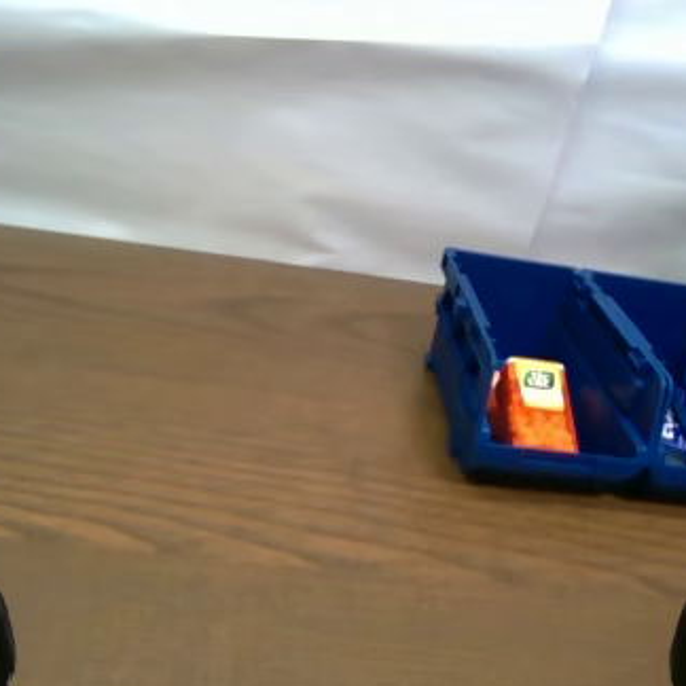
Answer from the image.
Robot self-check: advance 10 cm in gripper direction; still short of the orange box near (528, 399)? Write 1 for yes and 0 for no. 1
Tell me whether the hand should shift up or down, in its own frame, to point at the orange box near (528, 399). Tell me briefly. Move down.
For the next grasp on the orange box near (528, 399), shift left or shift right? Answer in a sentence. The orange box near (528, 399) is positioned to the gripper's right.
